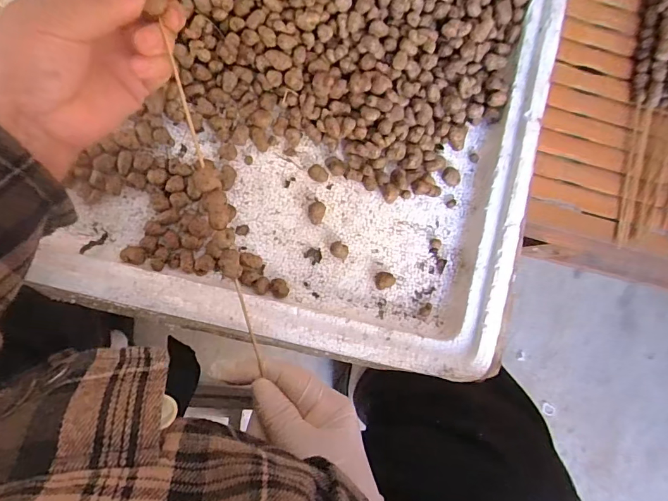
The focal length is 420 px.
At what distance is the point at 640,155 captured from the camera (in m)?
0.423

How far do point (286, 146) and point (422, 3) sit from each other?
0.543ft

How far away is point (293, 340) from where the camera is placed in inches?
13.19

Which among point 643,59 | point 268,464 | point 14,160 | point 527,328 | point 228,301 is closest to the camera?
point 268,464

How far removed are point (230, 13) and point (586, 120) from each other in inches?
14.22

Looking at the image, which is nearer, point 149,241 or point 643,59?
point 149,241

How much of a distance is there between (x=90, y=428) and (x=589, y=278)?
86.1cm

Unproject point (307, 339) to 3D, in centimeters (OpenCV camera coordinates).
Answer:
(-2.1, 7.1, 33.7)

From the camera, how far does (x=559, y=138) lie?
0.429 meters

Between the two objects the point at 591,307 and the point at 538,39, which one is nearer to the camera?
the point at 538,39

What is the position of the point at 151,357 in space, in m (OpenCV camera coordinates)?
(-0.078, 0.045, 0.182)

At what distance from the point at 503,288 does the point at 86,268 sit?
1.102 feet

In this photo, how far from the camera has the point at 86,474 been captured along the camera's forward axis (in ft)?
0.466

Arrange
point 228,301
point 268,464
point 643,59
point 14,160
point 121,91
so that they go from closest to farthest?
point 268,464 < point 14,160 < point 121,91 < point 228,301 < point 643,59

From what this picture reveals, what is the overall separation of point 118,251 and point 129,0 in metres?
0.199

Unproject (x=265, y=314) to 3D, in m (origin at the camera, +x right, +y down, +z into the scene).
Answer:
(-0.054, 0.051, 0.340)

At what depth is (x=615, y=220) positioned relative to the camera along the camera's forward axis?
42.5 cm

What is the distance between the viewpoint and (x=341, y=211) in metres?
0.379

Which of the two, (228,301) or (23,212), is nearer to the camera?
(23,212)

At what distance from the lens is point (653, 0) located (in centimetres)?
42.8

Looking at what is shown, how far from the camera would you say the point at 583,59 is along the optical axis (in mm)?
441

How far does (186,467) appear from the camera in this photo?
15.7 centimetres

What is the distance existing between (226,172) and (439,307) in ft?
0.727
